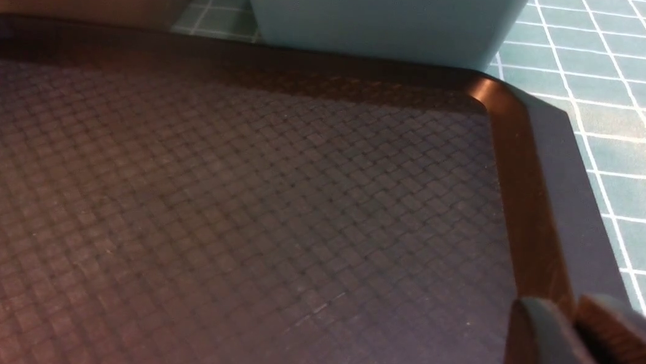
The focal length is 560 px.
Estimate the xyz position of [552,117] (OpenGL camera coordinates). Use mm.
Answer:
(138, 39, -329)

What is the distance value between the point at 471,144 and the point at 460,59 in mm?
79

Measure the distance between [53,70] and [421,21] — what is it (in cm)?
24.8

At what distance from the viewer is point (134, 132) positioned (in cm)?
34.4

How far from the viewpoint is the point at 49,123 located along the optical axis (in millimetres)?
346

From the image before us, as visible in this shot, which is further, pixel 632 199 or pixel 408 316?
pixel 632 199

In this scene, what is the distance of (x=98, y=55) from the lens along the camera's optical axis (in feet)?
1.327

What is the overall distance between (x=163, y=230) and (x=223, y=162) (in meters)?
0.058

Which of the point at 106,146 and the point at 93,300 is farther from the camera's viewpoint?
the point at 106,146

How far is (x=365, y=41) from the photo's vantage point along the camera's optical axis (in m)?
0.394

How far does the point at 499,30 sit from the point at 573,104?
8.2 cm

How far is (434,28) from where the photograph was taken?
0.374 m

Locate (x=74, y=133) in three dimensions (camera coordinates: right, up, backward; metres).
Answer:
(-0.145, 0.028, -0.341)

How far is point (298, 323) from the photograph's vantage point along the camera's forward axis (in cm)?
25.0

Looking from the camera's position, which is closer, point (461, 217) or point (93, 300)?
point (93, 300)

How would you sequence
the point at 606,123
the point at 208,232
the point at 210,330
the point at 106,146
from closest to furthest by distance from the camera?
the point at 210,330 → the point at 208,232 → the point at 106,146 → the point at 606,123

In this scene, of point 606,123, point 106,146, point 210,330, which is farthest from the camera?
point 606,123

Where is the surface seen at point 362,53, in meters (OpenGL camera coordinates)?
(0.028, 0.092, -0.404)

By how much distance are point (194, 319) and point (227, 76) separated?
0.197 m

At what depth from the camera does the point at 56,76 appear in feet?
1.257

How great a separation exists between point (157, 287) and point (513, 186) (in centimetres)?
19.6

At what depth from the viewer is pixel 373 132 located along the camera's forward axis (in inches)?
14.02

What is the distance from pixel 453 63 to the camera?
400 mm
